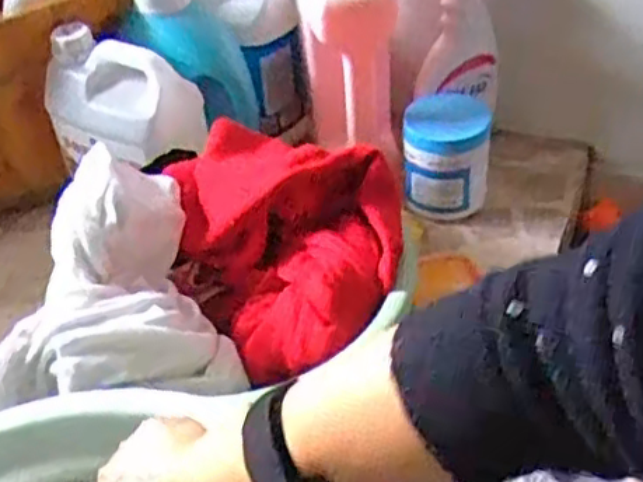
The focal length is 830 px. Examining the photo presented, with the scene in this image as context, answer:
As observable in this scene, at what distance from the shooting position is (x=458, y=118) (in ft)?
2.921

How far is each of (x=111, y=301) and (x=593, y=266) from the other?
46.6cm

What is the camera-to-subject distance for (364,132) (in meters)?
0.892

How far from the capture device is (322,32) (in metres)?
0.800

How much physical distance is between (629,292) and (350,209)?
47.6 centimetres

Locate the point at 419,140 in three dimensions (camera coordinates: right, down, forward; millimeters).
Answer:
(98, -101, 844)

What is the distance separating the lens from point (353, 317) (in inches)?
25.77

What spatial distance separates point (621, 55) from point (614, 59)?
0.037ft

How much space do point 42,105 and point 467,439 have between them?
0.689 metres

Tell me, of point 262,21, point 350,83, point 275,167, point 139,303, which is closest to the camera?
point 139,303

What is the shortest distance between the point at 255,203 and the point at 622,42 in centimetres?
48.9

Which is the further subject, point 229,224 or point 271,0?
point 271,0

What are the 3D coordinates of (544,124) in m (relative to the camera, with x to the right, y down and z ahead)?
(0.269, -0.141, 1.022)

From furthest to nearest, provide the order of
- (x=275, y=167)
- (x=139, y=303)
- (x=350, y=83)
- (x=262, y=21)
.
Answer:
(x=262, y=21) → (x=350, y=83) → (x=275, y=167) → (x=139, y=303)

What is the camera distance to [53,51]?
32.86 inches

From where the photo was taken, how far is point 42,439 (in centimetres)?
54.3

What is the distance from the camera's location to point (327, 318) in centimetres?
65.4

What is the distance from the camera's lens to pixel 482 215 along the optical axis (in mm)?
913

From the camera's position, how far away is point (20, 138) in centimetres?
88.7

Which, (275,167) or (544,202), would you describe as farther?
(544,202)

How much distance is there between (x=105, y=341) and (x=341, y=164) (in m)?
0.239

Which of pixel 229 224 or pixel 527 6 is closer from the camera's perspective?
pixel 229 224

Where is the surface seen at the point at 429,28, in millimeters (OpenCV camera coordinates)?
(121, -238, 941)
